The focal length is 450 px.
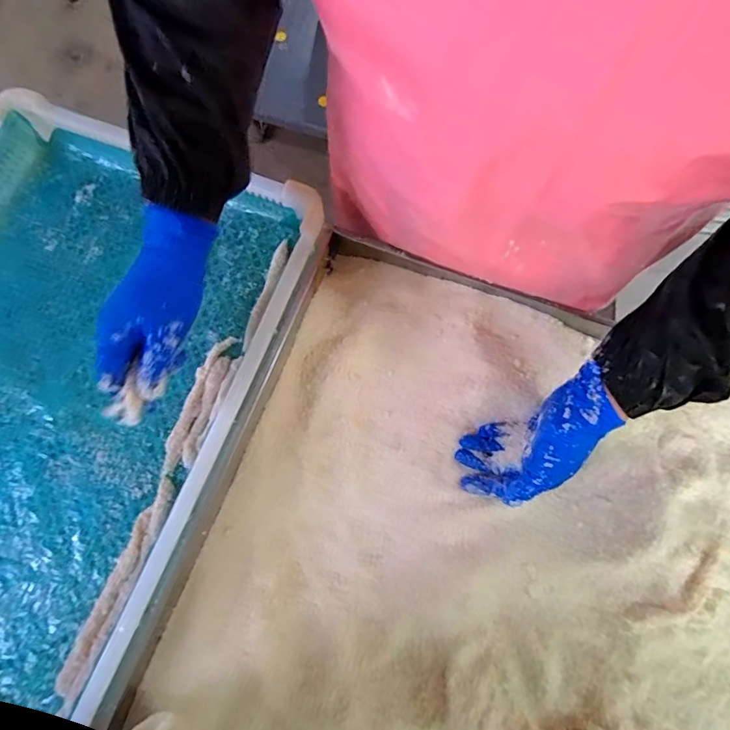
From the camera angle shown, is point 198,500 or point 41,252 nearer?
point 198,500

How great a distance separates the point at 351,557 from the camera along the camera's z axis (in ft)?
1.61

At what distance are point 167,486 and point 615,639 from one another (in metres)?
0.46

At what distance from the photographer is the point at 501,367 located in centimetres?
47.4

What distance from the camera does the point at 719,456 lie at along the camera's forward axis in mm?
457

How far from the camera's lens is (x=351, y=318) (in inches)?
19.80

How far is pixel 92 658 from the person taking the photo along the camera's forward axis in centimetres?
40.9

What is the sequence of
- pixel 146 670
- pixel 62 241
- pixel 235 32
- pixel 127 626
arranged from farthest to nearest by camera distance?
1. pixel 62 241
2. pixel 146 670
3. pixel 127 626
4. pixel 235 32

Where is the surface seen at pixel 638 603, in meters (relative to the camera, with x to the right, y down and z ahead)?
(0.262, 0.228, 0.429)

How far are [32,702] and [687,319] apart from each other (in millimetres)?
655

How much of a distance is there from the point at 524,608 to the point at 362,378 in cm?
28.5

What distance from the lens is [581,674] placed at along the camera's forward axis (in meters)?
0.43

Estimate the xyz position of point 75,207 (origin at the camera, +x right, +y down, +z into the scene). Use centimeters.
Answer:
(-34.0, -18.4, 52.6)

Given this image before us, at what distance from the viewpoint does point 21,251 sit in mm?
518

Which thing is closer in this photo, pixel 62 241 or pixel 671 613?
pixel 671 613

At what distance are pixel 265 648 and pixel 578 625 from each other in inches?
12.16

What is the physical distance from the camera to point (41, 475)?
1.496ft

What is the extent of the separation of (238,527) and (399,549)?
0.568 feet

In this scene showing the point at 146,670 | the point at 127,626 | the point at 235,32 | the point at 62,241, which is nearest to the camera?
the point at 235,32

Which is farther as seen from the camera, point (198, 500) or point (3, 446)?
point (3, 446)

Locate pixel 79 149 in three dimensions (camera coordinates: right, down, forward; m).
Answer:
(-0.343, -0.259, 0.537)

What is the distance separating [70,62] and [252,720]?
242.6 cm

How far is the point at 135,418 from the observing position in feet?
1.24
